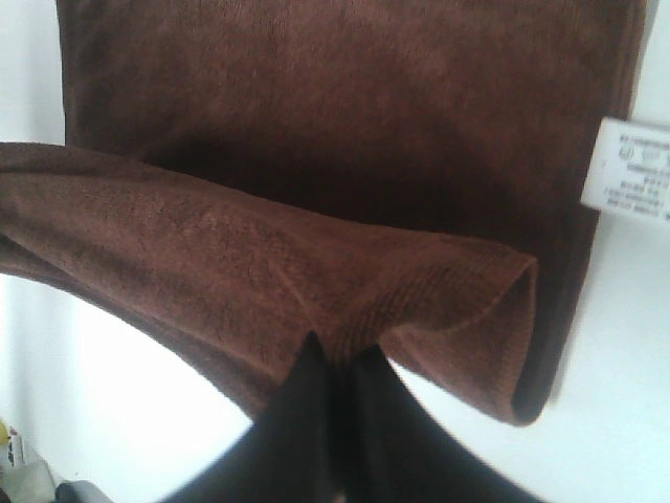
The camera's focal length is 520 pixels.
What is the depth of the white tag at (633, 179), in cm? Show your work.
Actual span ≈ 2.8 cm
Edges: (624, 217), (648, 122)
Apparent span = √((648 − 624)² + (217 − 122)²) = 98 px
Depth = focal length × actual span ÷ apparent span = 520 × 2.8 ÷ 98 = 14.9 cm
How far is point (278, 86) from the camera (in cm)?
22.8
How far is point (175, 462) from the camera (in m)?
0.333
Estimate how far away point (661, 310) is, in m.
0.159
